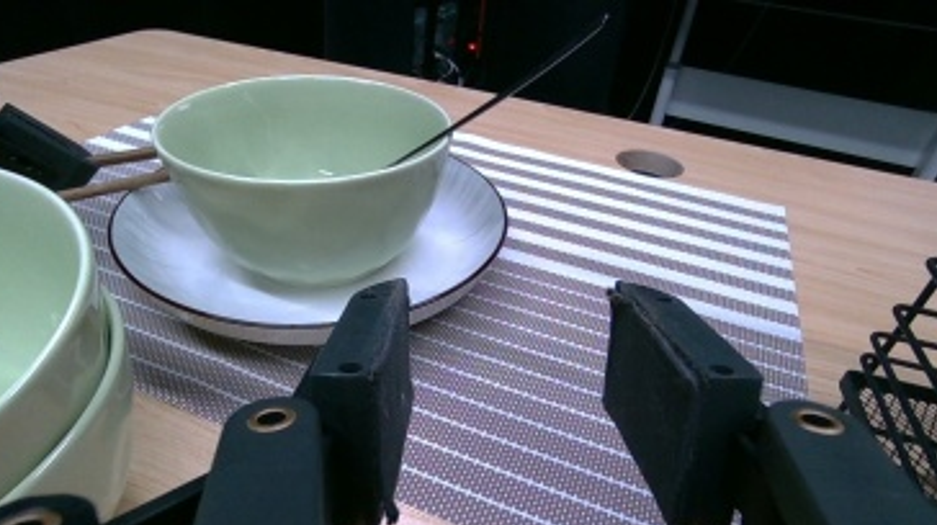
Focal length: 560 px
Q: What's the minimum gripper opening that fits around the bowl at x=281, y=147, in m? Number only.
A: 0.098
